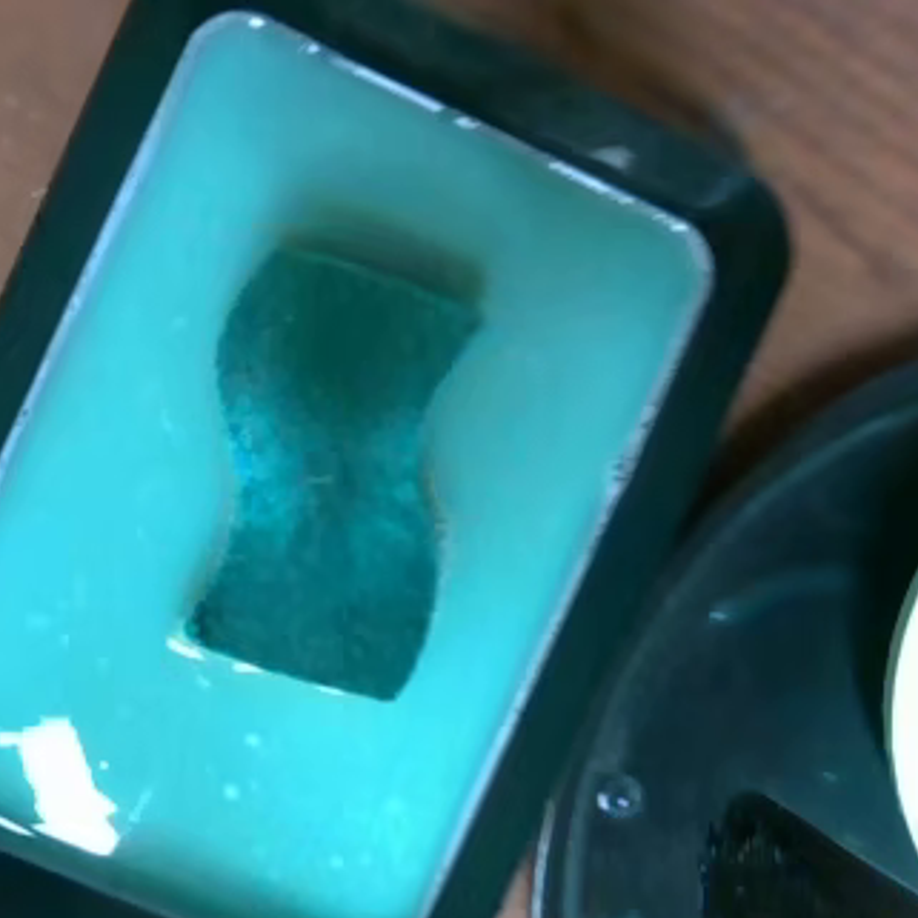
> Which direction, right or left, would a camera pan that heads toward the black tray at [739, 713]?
Right
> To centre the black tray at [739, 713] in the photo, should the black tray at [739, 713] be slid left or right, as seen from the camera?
Left
